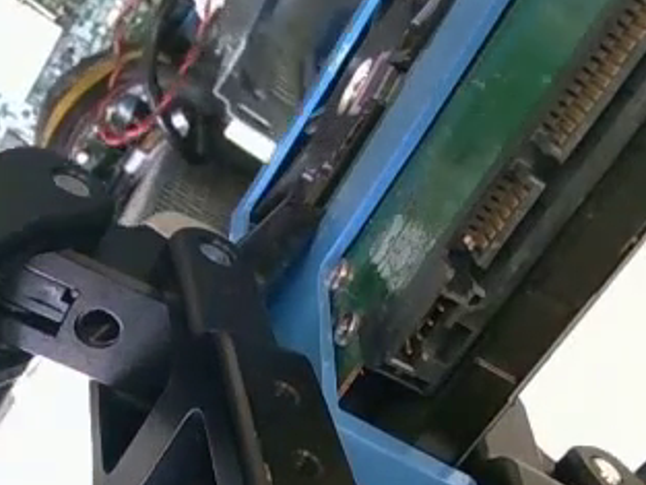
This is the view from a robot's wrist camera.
* **the spot at 397,364 depth (centimeters):** 10.8
* **the spot at 595,178 depth (centimeters):** 10.0
* **the spot at 195,298 depth (centimeters):** 9.7
* **the spot at 543,5 depth (centimeters):** 11.3
* **the spot at 137,362 depth (centimeters):** 10.1
